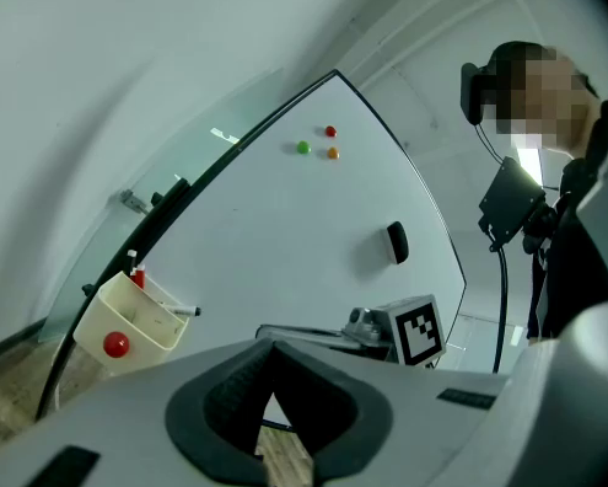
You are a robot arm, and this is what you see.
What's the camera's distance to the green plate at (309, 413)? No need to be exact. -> not in view
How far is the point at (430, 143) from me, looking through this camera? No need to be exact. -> 1995 mm
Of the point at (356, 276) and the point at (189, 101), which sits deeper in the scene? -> the point at (189, 101)
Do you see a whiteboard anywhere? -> yep
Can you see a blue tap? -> nope
